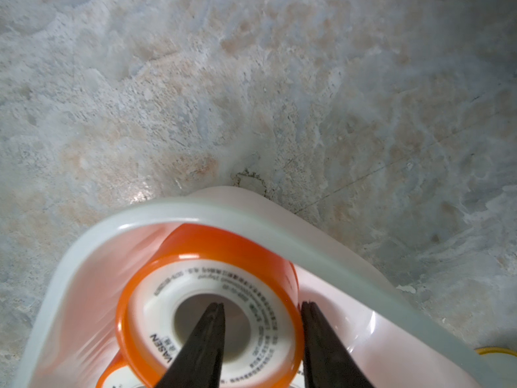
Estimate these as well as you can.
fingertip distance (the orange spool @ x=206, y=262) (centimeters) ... 4.0
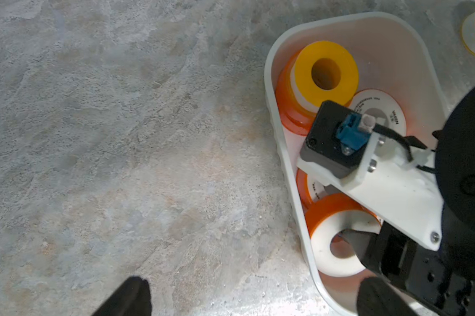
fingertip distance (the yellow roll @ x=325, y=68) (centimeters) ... 20.5
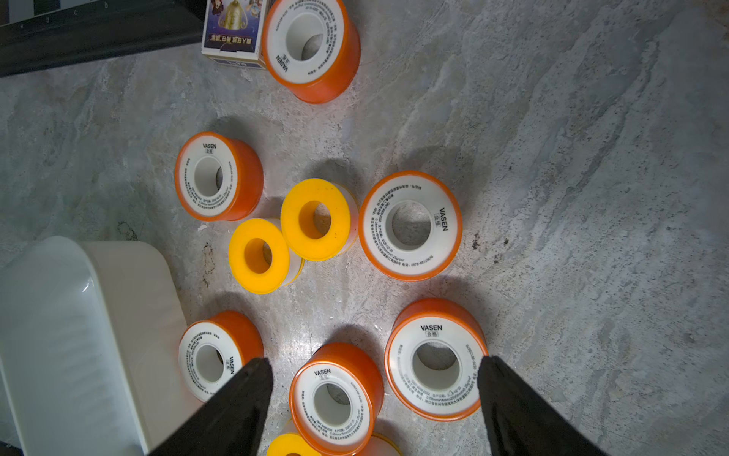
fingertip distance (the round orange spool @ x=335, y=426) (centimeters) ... 13.7
